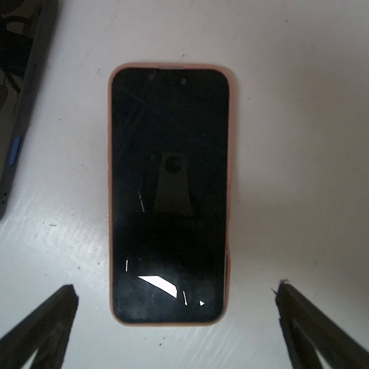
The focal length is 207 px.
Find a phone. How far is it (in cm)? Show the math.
Position in the image: (169, 194)
Opposite edges: (169, 323), (171, 64)
Span in the image = √((171 − 169)² + (323 − 64)²) = 259 px
True span ≈ 15.3 cm
Distance from the camera = focal length × true span ÷ span in the image = 207 × 15.3 ÷ 259 = 12.2 cm
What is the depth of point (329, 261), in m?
0.14
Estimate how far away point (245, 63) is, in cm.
13.4
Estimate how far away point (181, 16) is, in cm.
13.2
